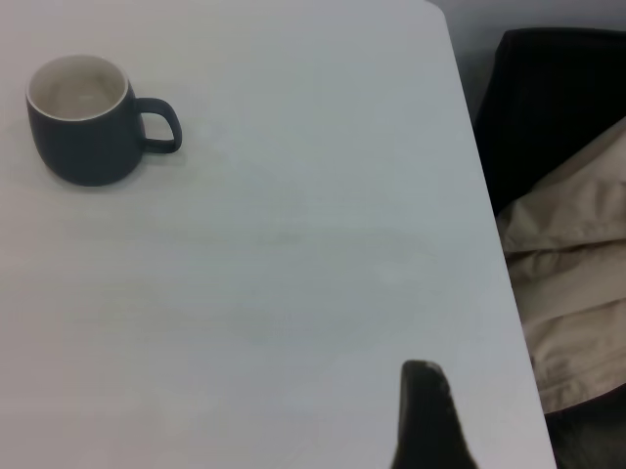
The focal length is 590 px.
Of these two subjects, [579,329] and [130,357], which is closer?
[130,357]

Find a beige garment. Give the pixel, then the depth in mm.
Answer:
(567, 244), 658 mm

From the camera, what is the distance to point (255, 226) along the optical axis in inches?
21.96

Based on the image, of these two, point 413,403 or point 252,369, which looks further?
point 252,369

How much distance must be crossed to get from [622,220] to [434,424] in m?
0.630

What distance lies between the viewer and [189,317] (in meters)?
0.503

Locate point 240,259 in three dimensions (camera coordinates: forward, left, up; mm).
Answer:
(538, 61, -18)

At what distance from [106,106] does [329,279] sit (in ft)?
0.862

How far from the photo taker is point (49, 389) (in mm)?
459

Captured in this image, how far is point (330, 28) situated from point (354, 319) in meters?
0.371

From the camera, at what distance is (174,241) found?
0.538 meters

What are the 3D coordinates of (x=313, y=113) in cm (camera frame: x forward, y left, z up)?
(63.9, -0.6, 13.5)

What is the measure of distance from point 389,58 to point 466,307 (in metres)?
0.318

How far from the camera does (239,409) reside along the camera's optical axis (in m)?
0.470

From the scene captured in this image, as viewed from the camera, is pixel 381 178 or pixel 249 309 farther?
pixel 381 178

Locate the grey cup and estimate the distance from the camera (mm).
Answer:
(80, 122), 483 mm

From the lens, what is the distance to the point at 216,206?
0.563m

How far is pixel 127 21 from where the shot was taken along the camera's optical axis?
67.0 centimetres

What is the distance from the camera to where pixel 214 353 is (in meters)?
0.491
